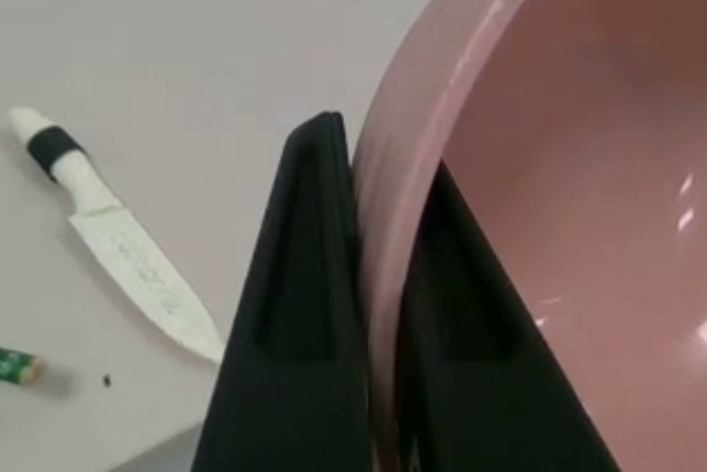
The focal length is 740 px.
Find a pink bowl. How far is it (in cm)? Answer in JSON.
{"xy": [705, 79], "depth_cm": 14.4}
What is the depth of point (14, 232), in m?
0.385
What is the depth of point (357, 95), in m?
0.473
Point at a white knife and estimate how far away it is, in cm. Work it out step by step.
Position in the image: (126, 252)
Opposite edges: (94, 253), (136, 219)
Size in the image = √((136 - 94)² + (253 - 219)²) = 54 px
Physical size ≈ 2.7 cm
Depth = focal length × physical size / size in the image = 740 × 2.7 / 54 = 37.0 cm
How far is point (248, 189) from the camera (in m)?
0.409
